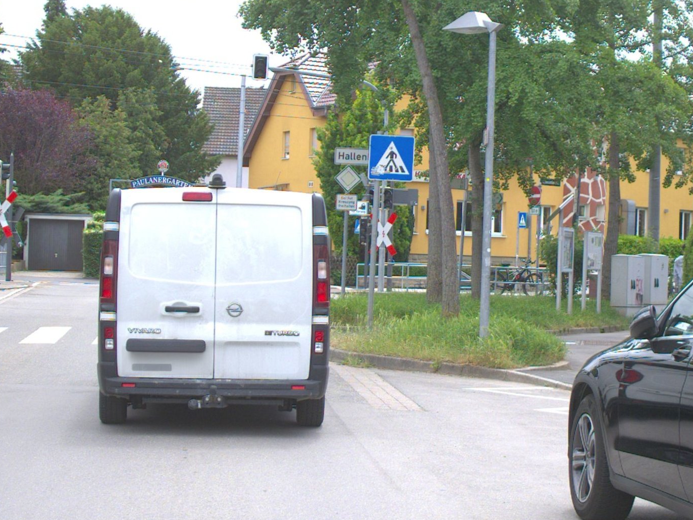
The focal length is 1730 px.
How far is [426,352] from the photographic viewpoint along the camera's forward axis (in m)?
21.0

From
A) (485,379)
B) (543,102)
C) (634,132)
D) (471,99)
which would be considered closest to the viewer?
(485,379)

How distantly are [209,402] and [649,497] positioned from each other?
4964 millimetres

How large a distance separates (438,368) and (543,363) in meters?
1.24

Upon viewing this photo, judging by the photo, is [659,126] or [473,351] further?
[659,126]

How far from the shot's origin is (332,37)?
23853 millimetres

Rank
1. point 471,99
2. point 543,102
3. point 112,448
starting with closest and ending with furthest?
point 112,448 < point 543,102 < point 471,99

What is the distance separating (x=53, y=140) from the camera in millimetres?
76879

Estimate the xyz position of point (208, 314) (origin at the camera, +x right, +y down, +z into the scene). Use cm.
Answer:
(-103, 41, 1294)

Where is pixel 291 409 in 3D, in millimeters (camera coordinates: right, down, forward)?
(-413, 1123, 13115)

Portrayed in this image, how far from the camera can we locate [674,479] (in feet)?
32.9

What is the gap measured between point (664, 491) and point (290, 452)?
365 cm

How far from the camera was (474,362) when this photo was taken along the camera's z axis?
66.9 feet

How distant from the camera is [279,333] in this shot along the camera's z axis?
13178 mm

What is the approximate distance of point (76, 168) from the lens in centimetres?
7844

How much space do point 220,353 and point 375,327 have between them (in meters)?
10.3

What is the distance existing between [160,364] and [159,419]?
1.55 m

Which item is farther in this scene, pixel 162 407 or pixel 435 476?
pixel 162 407

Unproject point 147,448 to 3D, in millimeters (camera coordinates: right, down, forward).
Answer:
(-1463, 1379, 12689)

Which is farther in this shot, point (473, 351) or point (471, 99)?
point (471, 99)

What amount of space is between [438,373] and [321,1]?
554cm

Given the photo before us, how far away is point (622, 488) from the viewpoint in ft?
30.8

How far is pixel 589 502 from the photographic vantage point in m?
9.86
